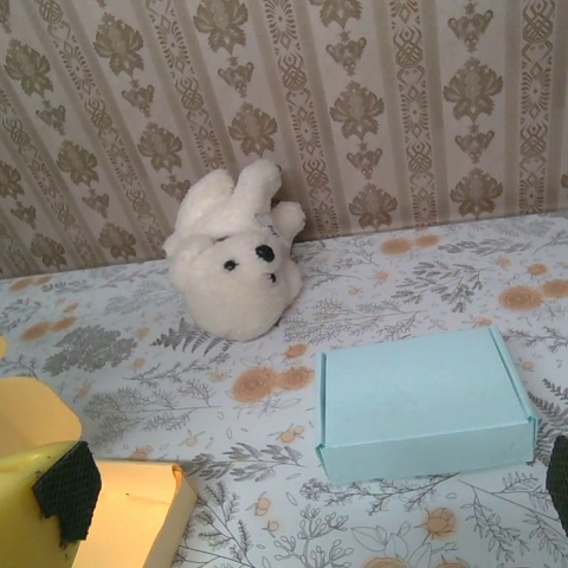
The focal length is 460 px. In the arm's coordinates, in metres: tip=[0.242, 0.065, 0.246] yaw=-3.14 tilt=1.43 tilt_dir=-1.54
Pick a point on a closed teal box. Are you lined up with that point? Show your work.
Closed teal box: pixel (421, 397)
Going straight down, the gripper lands: below the image
Error right in the image: about 0.035 m
Error up in the image: about 0.182 m
Image right, in the arm's axes = (cos(yaw), sin(yaw)) = (cos(-3.14), sin(-3.14)) = (-1.000, -0.002)
Image up, in the arm's axes = (-sin(yaw), cos(yaw)) = (0.002, -1.000)
Move = error right * image right + error up * image up = 0.035 * (-1.000, -0.002) + 0.182 * (0.002, -1.000) = (-0.035, -0.182) m
Goal = tip + move = (0.242, 0.065) + (-0.035, -0.182) = (0.207, -0.117) m
Distance to move = sqrt((-0.035)^2 + (-0.182)^2) = 0.185 m
Lined up (within 0.02 m)? 0.185 >= 0.02, so no
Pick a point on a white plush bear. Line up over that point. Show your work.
White plush bear: pixel (232, 255)
Going straight down, the gripper lands: below the image
Error right in the image: about -0.120 m
Error up in the image: about 0.359 m
Image right, in the arm's axes = (cos(yaw), sin(yaw)) = (cos(-3.14), sin(-3.14)) = (-1.000, -0.002)
Image up, in the arm's axes = (-sin(yaw), cos(yaw)) = (0.002, -1.000)
Move = error right * image right + error up * image up = -0.120 * (-1.000, -0.002) + 0.359 * (0.002, -1.000) = (0.121, -0.359) m
Goal = tip + move = (0.242, 0.065) + (0.121, -0.359) = (0.363, -0.294) m
Distance to move = sqrt(0.121^2 + (-0.359)^2) = 0.379 m
Lined up to begin with (within 0.02 m)? 0.379 >= 0.02, so no
